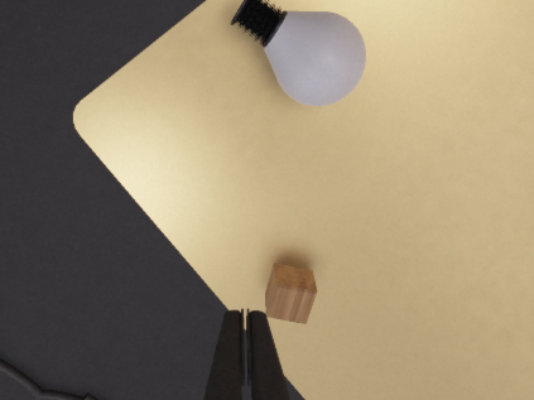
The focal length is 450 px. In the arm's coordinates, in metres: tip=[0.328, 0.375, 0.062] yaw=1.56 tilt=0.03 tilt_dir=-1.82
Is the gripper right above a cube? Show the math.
Cube: at (290, 293)
Where the gripper would land: (247, 188)
Error right in the picture ≈ 0.025 m
Error up in the picture ≈ -0.049 m
Picture right, in the arm's axes = (cos(yaw), sin(yaw)) = (cos(1.56), sin(1.56)) = (0.011, 1.000)
Picture up, in the arm's axes = (-sin(yaw), cos(yaw)) = (-1.000, 0.011)
Move = error right × picture right + error up × picture up = 0.025 × (0.011, 1.000) + (-0.049) × (-1.000, 0.011) = (0.049, 0.024) m
Goal = tip + move = (0.328, 0.375) + (0.049, 0.024) = (0.377, 0.399) m
Distance to move = √(0.049² + 0.024²) = 0.055 m
Lined up (within 0.02 m)? 0.055 ≥ 0.02, so no
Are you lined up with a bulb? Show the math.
Bulb: at (307, 49)
Where the gripper would land: (247, 188)
Error right in the picture ≈ 0.021 m
Error up in the picture ≈ 0.072 m
Picture right, in the arm's axes = (cos(yaw), sin(yaw)) = (cos(1.56), sin(1.56)) = (0.011, 1.000)
Picture up, in the arm's axes = (-sin(yaw), cos(yaw)) = (-1.000, 0.011)
Move = error right × picture right + error up × picture up = 0.021 × (0.011, 1.000) + 0.072 × (-1.000, 0.011) = (-0.072, 0.022) m
Goal = tip + move = (0.328, 0.375) + (-0.072, 0.022) = (0.256, 0.397) m
Distance to move = √((-0.072)² + 0.022²) = 0.075 m
Lined up (within 0.02 m)? 0.075 ≥ 0.02, so no
